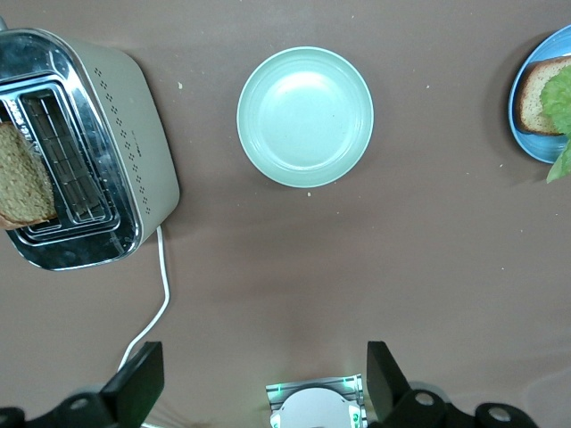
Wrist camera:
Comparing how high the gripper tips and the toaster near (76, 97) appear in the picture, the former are lower.
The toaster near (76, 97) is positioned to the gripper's left.
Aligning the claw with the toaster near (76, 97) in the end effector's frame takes 199 mm left and 165 mm up.
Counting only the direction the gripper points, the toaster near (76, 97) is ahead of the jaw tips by 188 mm.
